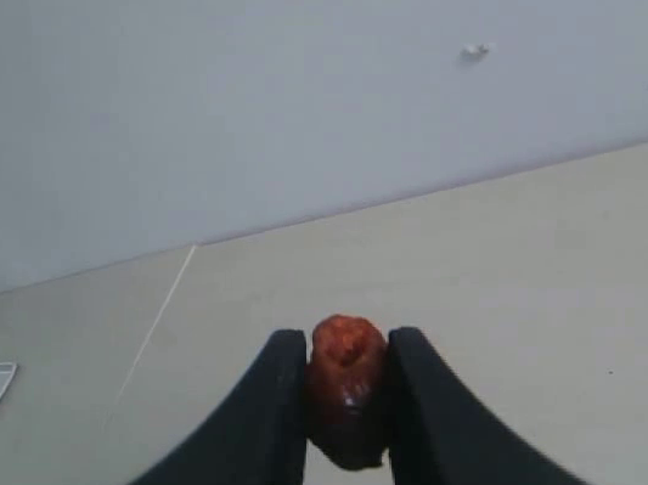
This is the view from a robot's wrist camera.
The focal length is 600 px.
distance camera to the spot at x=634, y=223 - 15.7 in
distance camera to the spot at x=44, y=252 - 41.8 in
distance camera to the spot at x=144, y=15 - 19.3 in
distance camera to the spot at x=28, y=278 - 48.1 in
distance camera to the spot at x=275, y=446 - 3.1 in
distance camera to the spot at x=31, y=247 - 41.8 in
